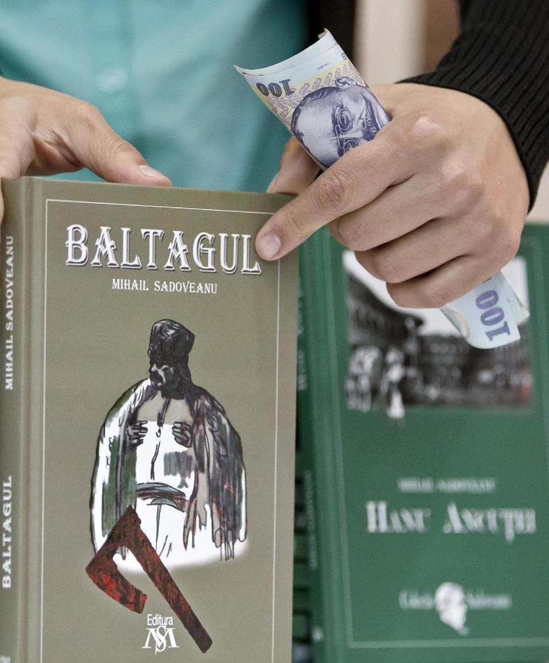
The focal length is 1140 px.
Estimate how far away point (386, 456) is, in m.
0.55
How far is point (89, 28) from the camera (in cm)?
56.9
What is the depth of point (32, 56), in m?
0.56
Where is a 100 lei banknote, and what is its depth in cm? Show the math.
Position in the image: (351, 123)
Endpoints: (285, 59), (510, 340)
Size in the image = sqrt((510 - 285)^2 + (340 - 59)^2) = 360 px
Real size ≈ 14.0 cm
Distance from the camera = focal length * real size / size in the image = 1140 * 14.0 / 360 = 44.3 cm
